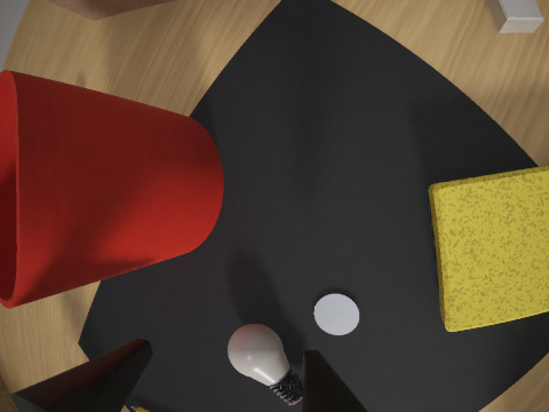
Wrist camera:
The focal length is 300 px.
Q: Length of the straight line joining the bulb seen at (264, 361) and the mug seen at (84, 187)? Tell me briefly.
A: approx 11.3 cm
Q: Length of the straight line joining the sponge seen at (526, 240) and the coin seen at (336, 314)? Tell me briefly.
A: approx 9.8 cm
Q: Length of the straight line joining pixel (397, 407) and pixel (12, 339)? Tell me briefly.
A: approx 66.7 cm
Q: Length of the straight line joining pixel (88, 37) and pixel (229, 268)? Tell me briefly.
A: approx 26.0 cm
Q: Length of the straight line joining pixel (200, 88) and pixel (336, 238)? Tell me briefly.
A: approx 12.0 cm
